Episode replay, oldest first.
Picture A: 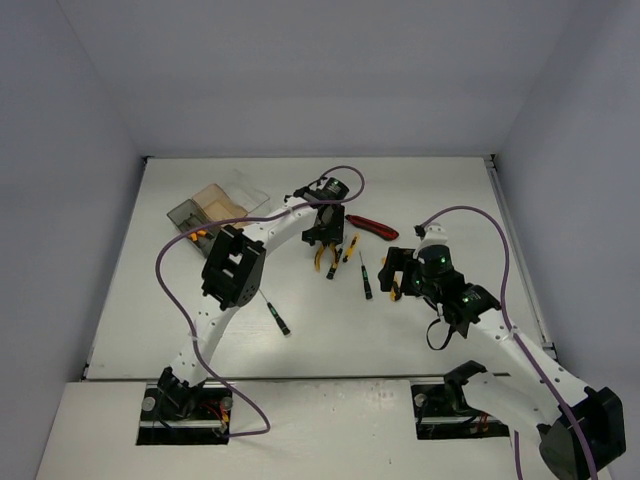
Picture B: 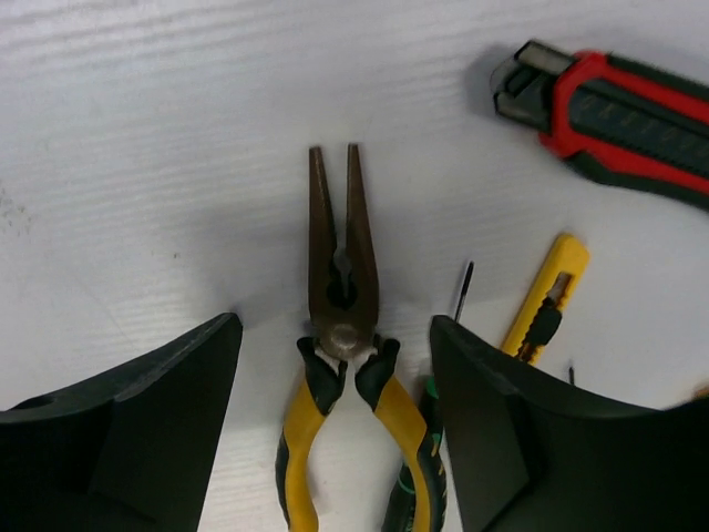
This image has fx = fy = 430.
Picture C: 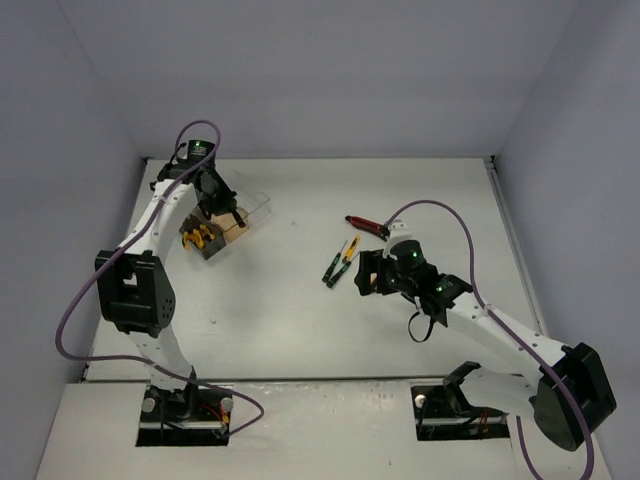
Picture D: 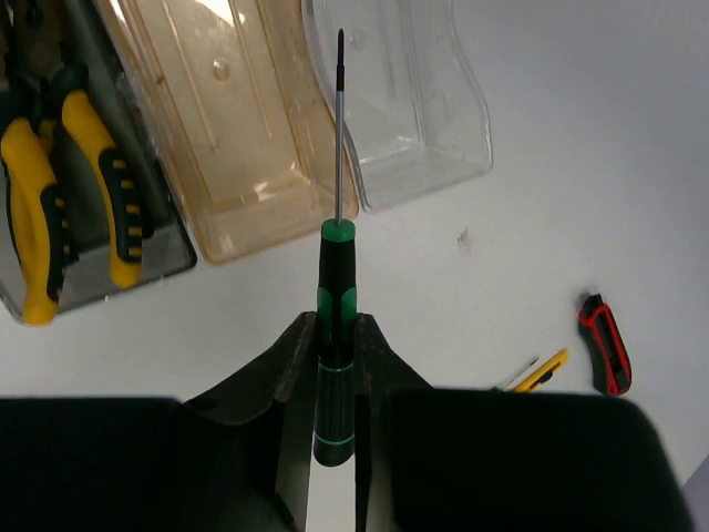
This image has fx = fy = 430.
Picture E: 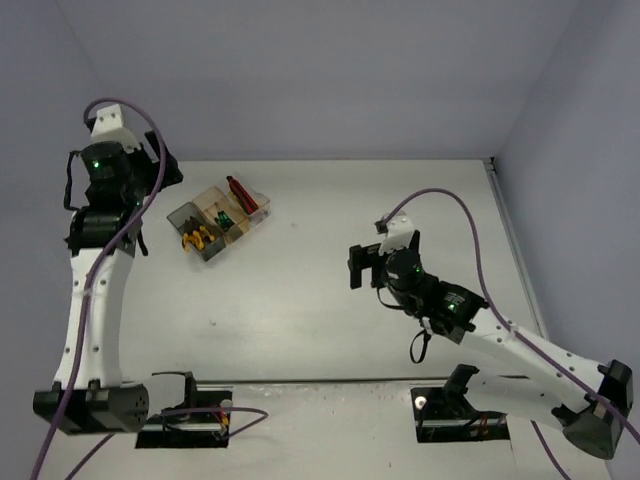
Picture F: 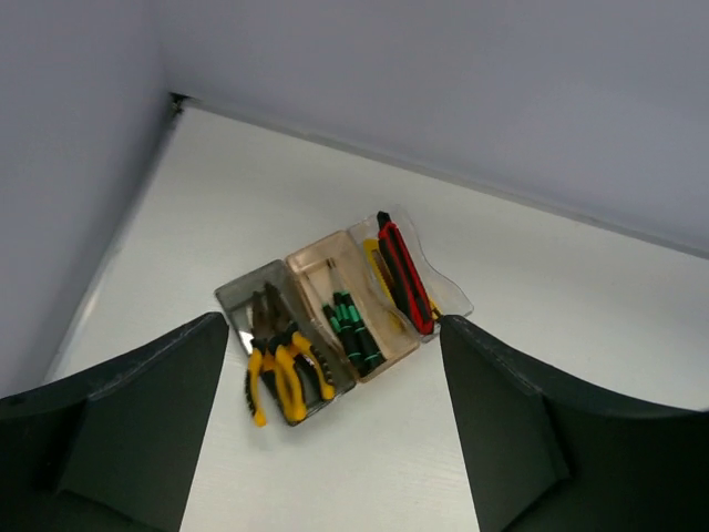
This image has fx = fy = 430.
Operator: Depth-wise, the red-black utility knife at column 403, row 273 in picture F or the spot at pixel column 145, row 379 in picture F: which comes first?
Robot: the spot at pixel column 145, row 379 in picture F
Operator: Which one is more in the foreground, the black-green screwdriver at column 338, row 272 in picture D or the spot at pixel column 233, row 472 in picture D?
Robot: The closer one is the spot at pixel column 233, row 472 in picture D.
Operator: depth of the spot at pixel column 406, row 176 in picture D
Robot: About 11.2 in from the camera.
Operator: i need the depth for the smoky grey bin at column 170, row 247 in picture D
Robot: Somewhere near 7.8 in.
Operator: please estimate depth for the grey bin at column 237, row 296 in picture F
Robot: Somewhere near 19.1 in.
